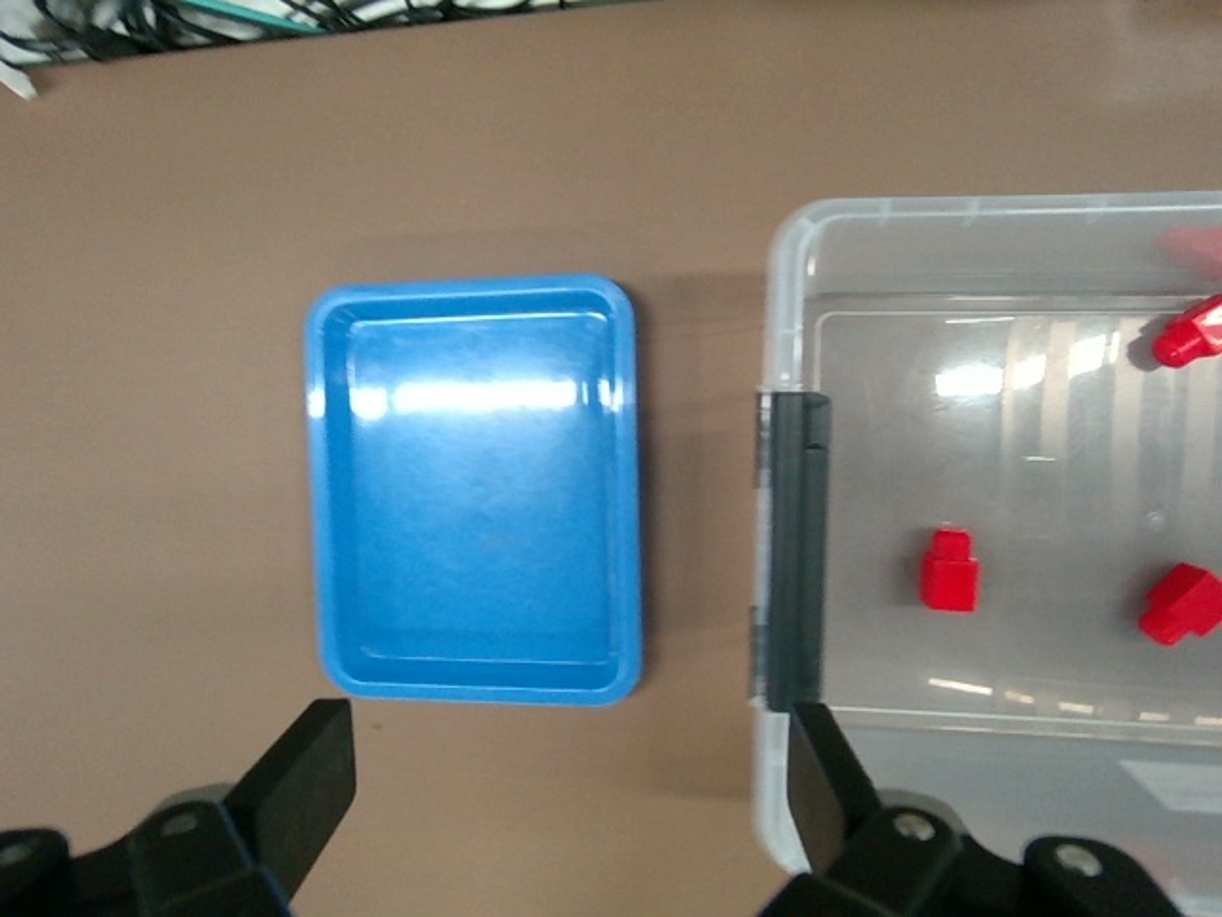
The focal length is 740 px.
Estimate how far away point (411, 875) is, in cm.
64.2
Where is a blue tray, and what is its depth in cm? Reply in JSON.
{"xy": [472, 402], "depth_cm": 60.0}
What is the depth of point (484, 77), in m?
0.581
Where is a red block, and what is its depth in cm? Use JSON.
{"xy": [948, 564], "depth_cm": 52.5}
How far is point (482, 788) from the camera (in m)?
0.627
